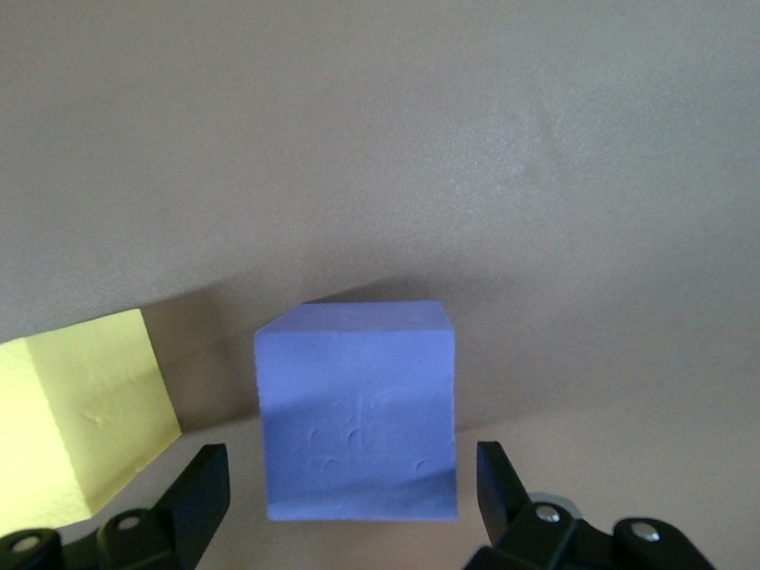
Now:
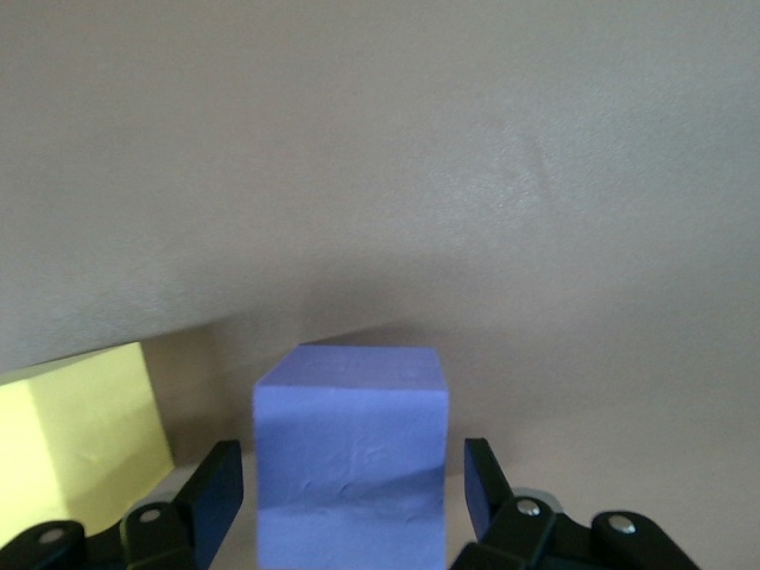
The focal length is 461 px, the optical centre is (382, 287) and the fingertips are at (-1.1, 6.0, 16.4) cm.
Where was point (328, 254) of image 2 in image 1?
[327, 210]
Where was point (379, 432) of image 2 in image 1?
[385, 375]
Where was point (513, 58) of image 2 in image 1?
out of view
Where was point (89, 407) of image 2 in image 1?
[91, 370]
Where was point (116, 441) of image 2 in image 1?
[121, 404]
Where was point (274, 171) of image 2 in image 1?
[268, 127]
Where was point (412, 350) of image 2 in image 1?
[416, 303]
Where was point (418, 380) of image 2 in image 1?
[423, 323]
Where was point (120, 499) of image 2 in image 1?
[128, 461]
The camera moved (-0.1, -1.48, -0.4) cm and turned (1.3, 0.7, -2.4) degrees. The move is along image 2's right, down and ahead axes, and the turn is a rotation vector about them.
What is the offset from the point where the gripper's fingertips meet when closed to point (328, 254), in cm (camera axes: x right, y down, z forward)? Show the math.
In image 1: (327, 210)
Lens distortion: small
With the camera's turn undone = (327, 210) rotated by (-1.3, -0.7, 2.4) degrees = (325, 218)
Shift in y = 218 - 254 = -36 px
Pixels from centre = 218 - 287 = -69 px
Depth = (focal length · move down - pixels from centre · move ahead) / shift = (461 · (-1.48) - (-69) · (-0.4)) / (-36) = (-682.28 - 27.6) / (-36) = -709.88 / (-36) = 19.7 cm
Right of the camera = (x - centre x) · depth / focal length = (328 - 382) · 19.7 / 461 = -2.3 cm
Down from the camera = (y - centre y) · depth / focal length = (254 - 287) · 19.7 / 461 = -1.4 cm
From the fingertips = (right, down, depth) - fingertips = (-2.3, -1.4, 19.7) - (-1.1, 6.0, 16.4) = (-1.2, -7.4, 3.3) cm
Would the fingertips close on that exact spot? no
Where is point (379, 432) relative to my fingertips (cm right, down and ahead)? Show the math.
In image 1: (385, 375)
Lens distortion: small
With the camera's turn undone = (385, 375) rotated by (-1.3, -0.7, 2.4) degrees = (375, 386)
Shift in y = 386 - 432 = -46 px
Pixels from centre = 386 - 287 = 99 px
Depth = (focal length · move down - pixels from centre · move ahead) / shift = (461 · (-1.48) - 99 · (-0.4)) / (-46) = (-682.28 - (-39.6)) / (-46) = -642.68 / (-46) = 14.0 cm
Right of the camera = (x - centre x) · depth / focal length = (379 - 382) · 14.0 / 461 = -0.1 cm
Down from the camera = (y - centre y) · depth / focal length = (432 - 287) · 14.0 / 461 = 4.4 cm
From the fingertips = (right, down, depth) - fingertips = (-0.1, 4.4, 14.0) - (-1.1, 6.0, 16.4) = (1.0, -1.6, -2.4) cm
Would the fingertips close on that exact spot? maybe
